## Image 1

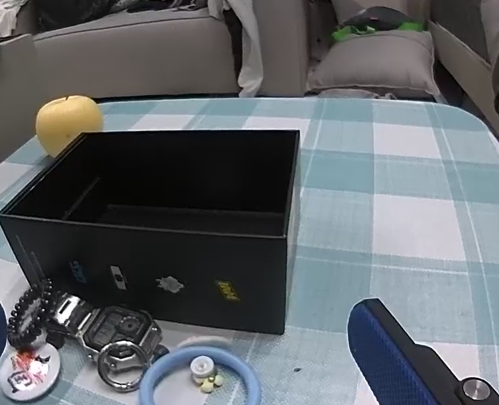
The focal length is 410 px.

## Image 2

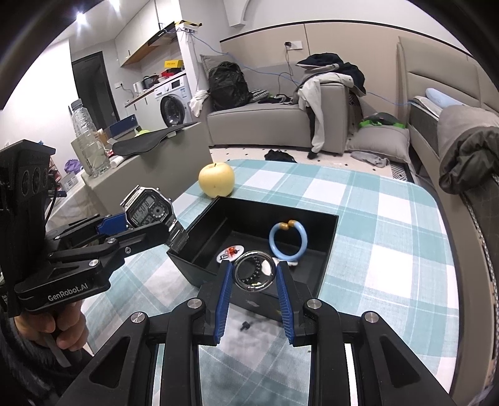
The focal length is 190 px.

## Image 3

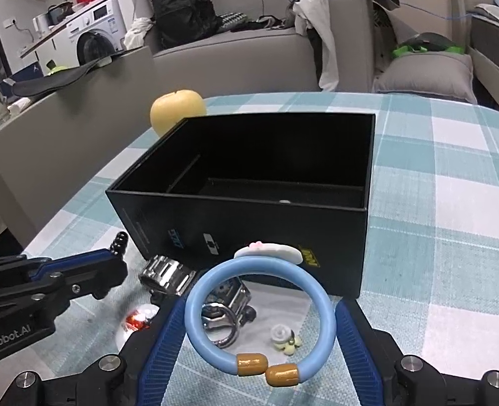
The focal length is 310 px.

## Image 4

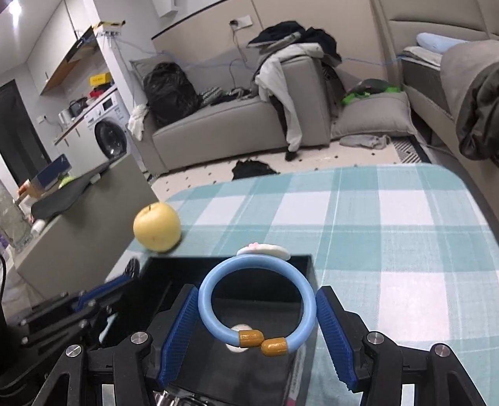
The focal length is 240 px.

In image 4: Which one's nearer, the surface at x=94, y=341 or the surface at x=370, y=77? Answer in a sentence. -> Of the surface at x=94, y=341 and the surface at x=370, y=77, the shallower in depth is the surface at x=94, y=341.
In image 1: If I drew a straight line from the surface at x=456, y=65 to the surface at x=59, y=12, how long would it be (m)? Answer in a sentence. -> The actual distance between the surface at x=456, y=65 and the surface at x=59, y=12 is close to 1.55 m.
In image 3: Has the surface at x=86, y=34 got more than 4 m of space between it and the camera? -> no
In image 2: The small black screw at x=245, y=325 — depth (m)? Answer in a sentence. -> Looking through the camera, the small black screw at x=245, y=325 is about 0.19 m away.
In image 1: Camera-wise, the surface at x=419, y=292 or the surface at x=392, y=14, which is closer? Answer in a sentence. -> Of the surface at x=419, y=292 and the surface at x=392, y=14, the one in front from the camera's view is the surface at x=419, y=292.
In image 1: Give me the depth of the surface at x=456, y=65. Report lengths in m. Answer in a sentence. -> The range from the camera to the surface at x=456, y=65 is 1.22 m.
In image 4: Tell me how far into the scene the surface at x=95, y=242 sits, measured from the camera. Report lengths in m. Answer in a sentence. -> The distance between the lens and the surface at x=95, y=242 is 0.40 m.
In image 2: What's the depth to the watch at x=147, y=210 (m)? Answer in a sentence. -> By my estimate, the watch at x=147, y=210 is 0.14 m from the camera.
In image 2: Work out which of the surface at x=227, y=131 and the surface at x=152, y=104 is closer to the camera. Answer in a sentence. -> Of the surface at x=227, y=131 and the surface at x=152, y=104, the lower depth value goes to the surface at x=227, y=131.
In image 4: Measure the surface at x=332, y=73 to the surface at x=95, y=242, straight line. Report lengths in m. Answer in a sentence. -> As the crow flies, the surface at x=332, y=73 to the surface at x=95, y=242 is 1.75 m.
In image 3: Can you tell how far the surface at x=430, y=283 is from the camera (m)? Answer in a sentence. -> The depth at the surface at x=430, y=283 is 0.17 m.
